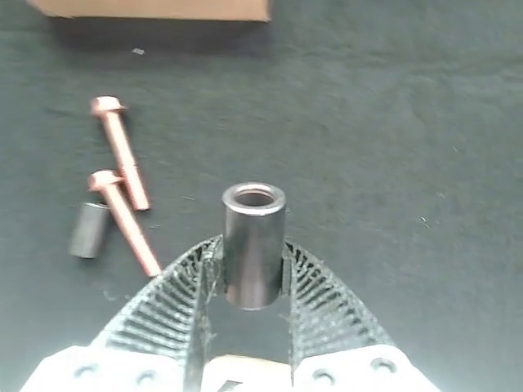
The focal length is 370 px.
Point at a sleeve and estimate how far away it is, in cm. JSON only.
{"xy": [254, 221], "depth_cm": 10.9}
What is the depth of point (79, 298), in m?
0.256
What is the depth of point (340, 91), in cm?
26.3
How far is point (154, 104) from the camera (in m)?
0.267
